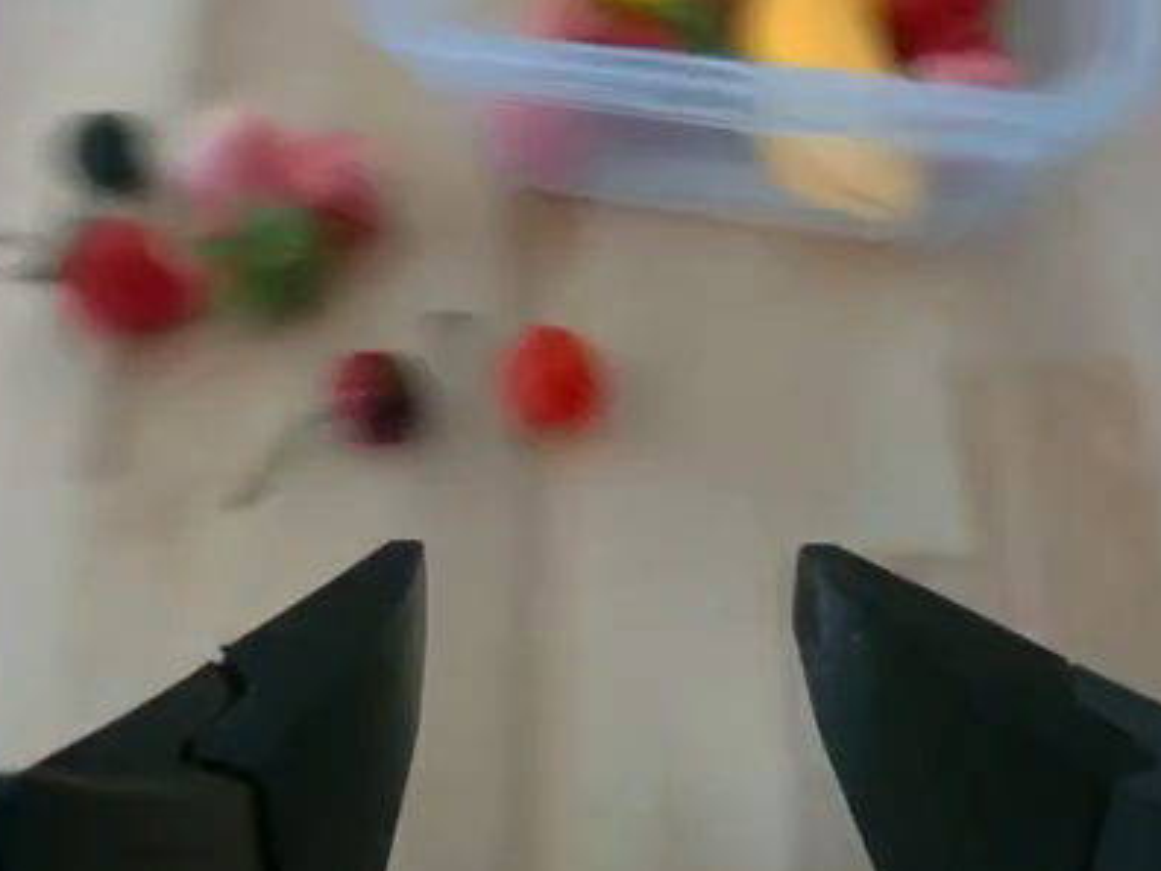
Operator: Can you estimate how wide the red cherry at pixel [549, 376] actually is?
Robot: Around 0.9 inches
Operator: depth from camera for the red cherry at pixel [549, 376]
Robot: Around 8.6 inches
